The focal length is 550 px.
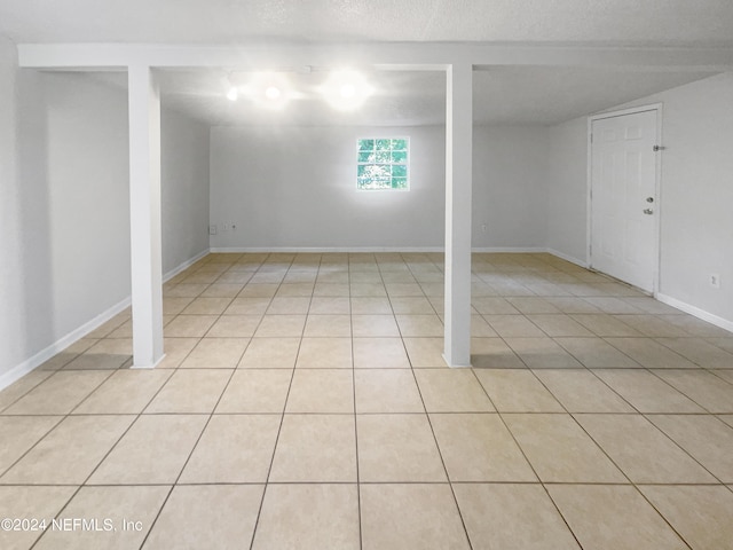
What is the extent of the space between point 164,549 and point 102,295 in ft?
11.2

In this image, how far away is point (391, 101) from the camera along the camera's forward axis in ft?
20.4

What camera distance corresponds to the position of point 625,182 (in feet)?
20.5

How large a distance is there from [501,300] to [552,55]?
2.69 metres

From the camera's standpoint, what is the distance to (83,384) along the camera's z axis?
3.28 meters

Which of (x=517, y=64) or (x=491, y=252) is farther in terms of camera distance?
(x=491, y=252)

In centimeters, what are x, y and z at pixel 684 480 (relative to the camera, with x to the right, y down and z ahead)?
(128, 83, 221)

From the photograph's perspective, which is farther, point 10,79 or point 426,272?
point 426,272

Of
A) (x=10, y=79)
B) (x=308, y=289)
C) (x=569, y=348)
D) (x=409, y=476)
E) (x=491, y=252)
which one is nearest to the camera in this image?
(x=409, y=476)

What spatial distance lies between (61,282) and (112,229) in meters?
1.04

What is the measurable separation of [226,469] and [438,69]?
270 centimetres

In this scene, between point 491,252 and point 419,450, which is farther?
point 491,252

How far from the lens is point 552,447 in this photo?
250 cm

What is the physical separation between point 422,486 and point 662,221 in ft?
14.9

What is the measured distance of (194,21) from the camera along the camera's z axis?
300cm

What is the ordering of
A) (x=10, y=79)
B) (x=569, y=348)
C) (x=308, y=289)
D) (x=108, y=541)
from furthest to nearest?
(x=308, y=289) → (x=569, y=348) → (x=10, y=79) → (x=108, y=541)

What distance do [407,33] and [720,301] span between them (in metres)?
3.45

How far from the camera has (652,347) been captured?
4.01m

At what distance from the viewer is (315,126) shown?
8.78 metres

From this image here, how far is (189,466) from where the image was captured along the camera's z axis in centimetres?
232

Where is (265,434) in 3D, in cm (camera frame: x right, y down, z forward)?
(-49, 77, 262)

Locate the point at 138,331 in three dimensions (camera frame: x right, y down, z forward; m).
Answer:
(-1.51, 0.37, 3.61)

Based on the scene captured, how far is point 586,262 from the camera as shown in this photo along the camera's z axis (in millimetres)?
7422
